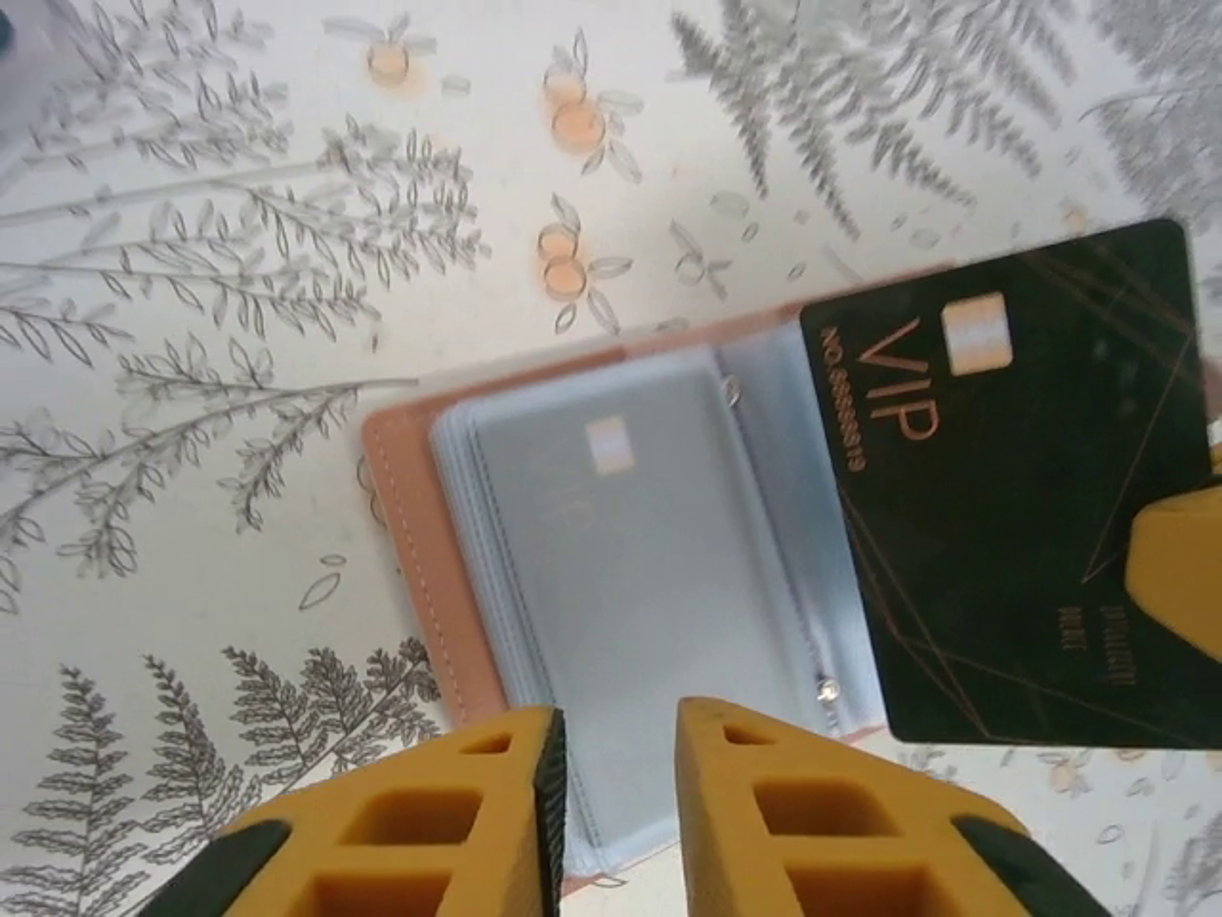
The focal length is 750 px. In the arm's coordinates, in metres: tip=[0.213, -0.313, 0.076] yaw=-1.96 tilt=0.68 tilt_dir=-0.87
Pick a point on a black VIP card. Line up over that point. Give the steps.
Black VIP card: pixel (1012, 497)
Spot straight below the gripper: (516, 680)
Offset right in the picture ≈ 0.070 m
Offset up in the picture ≈ 0.031 m
Picture right, in the arm's axes = (cos(yaw), sin(yaw)) = (cos(-1.96), sin(-1.96)) = (-0.379, -0.925)
Picture up, in the arm's axes = (-sin(yaw), cos(yaw)) = (0.925, -0.379)
Move = offset right × picture right + offset up × picture up = 0.070 × (-0.379, -0.925) + 0.031 × (0.925, -0.379) = (0.002, -0.076) m
New position = tip + move = (0.213, -0.313) + (0.002, -0.076) = (0.215, -0.389) m
Distance to move = √(0.002² + (-0.076)²) = 0.076 m
Lined up already (within 0.02 m)? 0.076 ≥ 0.02, so no
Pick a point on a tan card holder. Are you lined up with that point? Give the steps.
Tan card holder: pixel (411, 554)
Spot straight below the gripper: (516, 680)
Offset right in the picture ≈ -0.020 m
Offset up in the picture ≈ 0.024 m
Picture right, in the arm's axes = (cos(yaw), sin(yaw)) = (cos(-1.96), sin(-1.96)) = (-0.379, -0.925)
Picture up, in the arm's axes = (-sin(yaw), cos(yaw)) = (0.925, -0.379)
Move = offset right × picture right + offset up × picture up = -0.020 × (-0.379, -0.925) + 0.024 × (0.925, -0.379) = (0.030, 0.009) m
New position = tip + move = (0.213, -0.313) + (0.030, 0.009) = (0.243, -0.304) m
Distance to move = √(0.030² + 0.009²) = 0.031 m
Lined up (within 0.02 m)? 0.031 ≥ 0.02, so no
